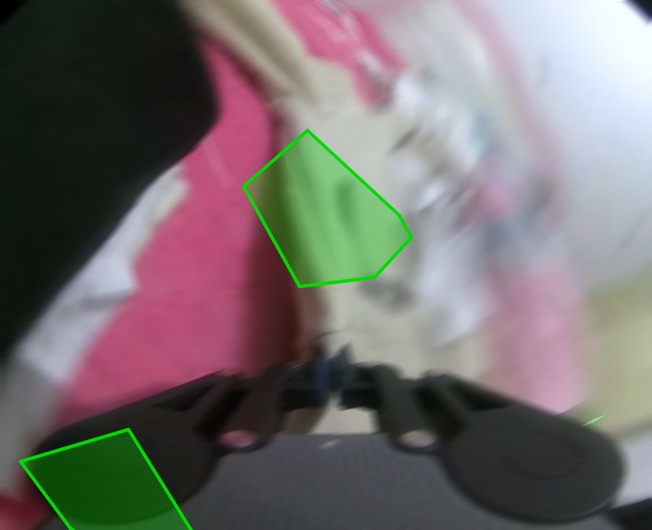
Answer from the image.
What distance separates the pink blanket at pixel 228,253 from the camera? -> 0.165 m
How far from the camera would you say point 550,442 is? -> 0.048 m
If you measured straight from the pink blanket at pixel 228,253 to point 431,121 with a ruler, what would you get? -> 0.595 m
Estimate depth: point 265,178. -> 0.208 m
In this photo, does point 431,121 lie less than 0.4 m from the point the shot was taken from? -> no
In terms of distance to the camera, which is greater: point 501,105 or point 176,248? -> point 501,105
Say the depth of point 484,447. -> 0.053 m
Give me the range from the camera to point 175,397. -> 0.077 m
